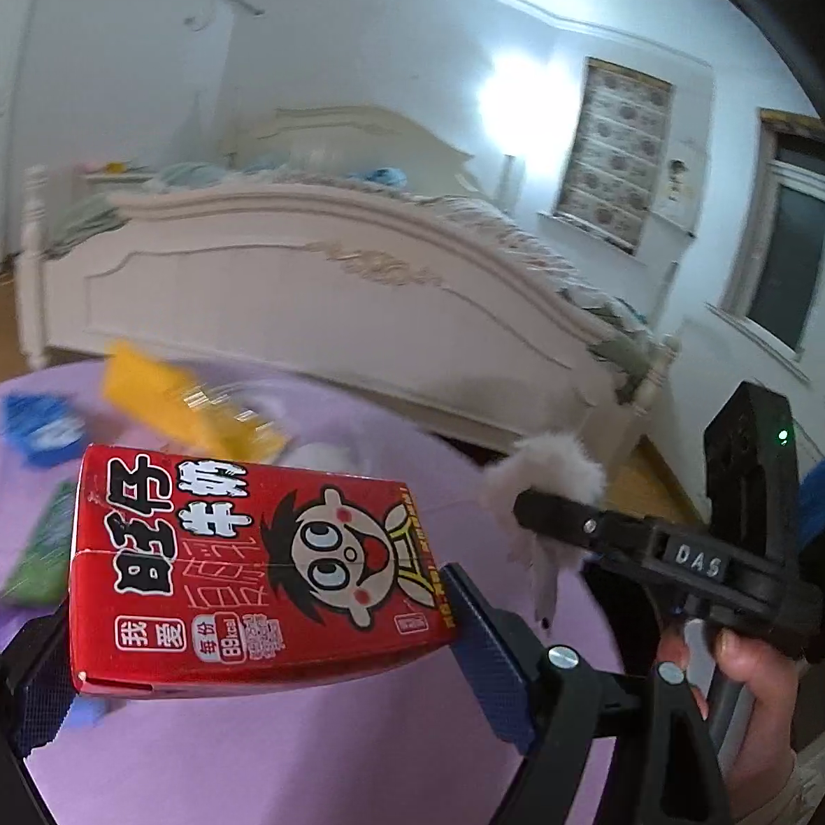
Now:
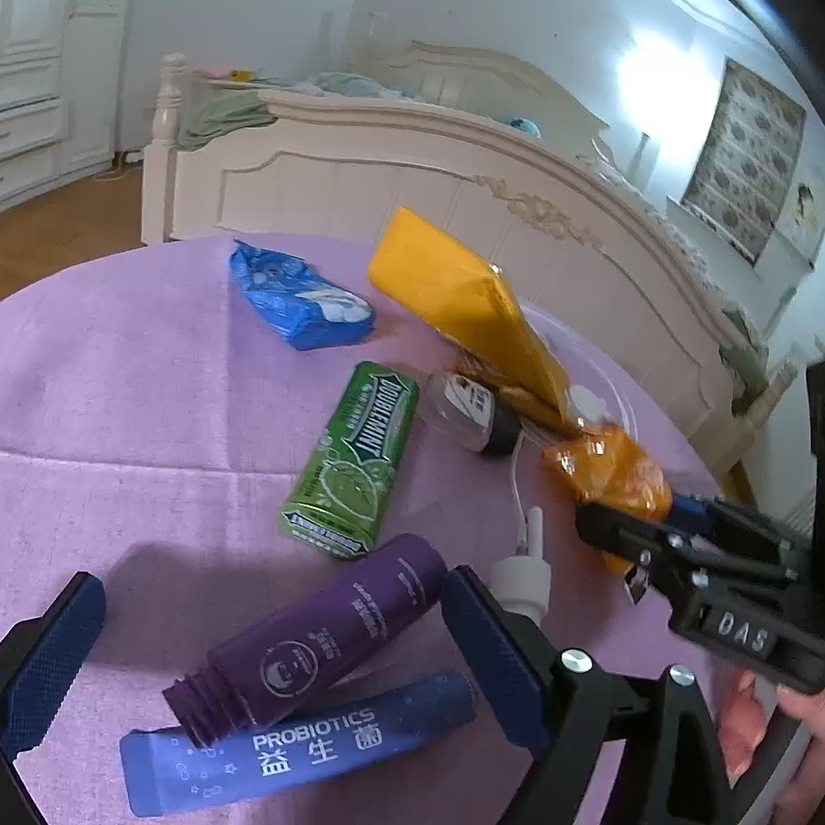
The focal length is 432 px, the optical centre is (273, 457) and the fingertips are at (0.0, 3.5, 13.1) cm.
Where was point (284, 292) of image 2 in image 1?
[23, 431]
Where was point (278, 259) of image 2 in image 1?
[35, 399]
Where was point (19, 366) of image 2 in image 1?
out of view
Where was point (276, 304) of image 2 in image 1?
[13, 443]
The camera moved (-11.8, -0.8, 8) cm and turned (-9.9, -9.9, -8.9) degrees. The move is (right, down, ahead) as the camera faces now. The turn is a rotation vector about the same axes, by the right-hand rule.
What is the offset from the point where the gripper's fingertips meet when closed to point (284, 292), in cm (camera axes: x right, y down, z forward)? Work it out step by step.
Same point in image 1: (23, 431)
Lens distortion: too large to triangulate
Depth ≈ 19.2 cm
Right of the camera ≈ 0.5 cm
Down from the camera ≈ -7.7 cm
From the fingertips = (right, down, depth) − fingertips = (0.5, -7.7, 19.2) − (0.0, 3.5, 13.1) = (0.5, -11.2, 6.1) cm
Is that point where the fingertips would close? no
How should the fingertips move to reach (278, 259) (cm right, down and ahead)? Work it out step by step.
Same point in image 1: (35, 399)
Lens distortion: too large to triangulate
Depth ≈ 21.3 cm
Right of the camera ≈ 0.3 cm
Down from the camera ≈ -10.6 cm
From the fingertips = (right, down, depth) − fingertips = (0.3, -10.6, 21.3) − (0.0, 3.5, 13.1) = (0.3, -14.1, 8.2) cm
Is that point where the fingertips would close? no
